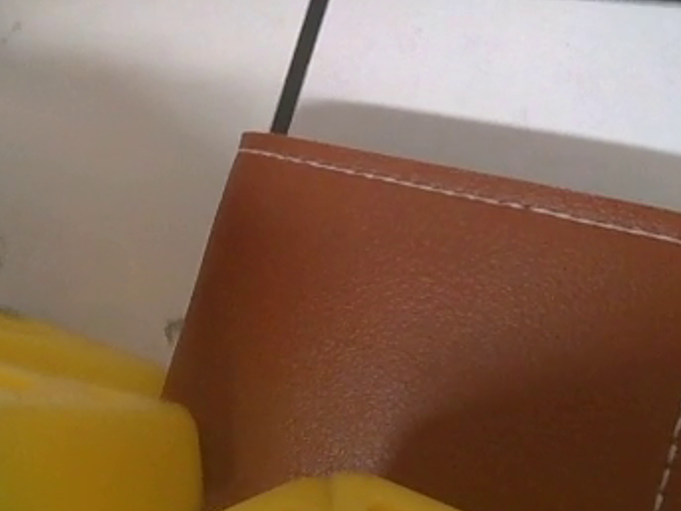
The scene depth at the point at (16, 416) is 3 in.
The distance between the lens and the card holder at (477, 331) is 4 in.
Relative to the camera, the point at (122, 502) sits at a depth of 4 in.
A straight line from the card holder at (477, 331) to the point at (16, 416) would be 2 in long.
In camera coordinates, the point at (46, 6) has a depth of 7 in.
Of the point at (2, 146) and the point at (153, 311), the one farther from the camera is the point at (2, 146).
From the lens, the point at (255, 72) is about 6 in away.
The image puts the point at (459, 390) at a depth of 4 in.
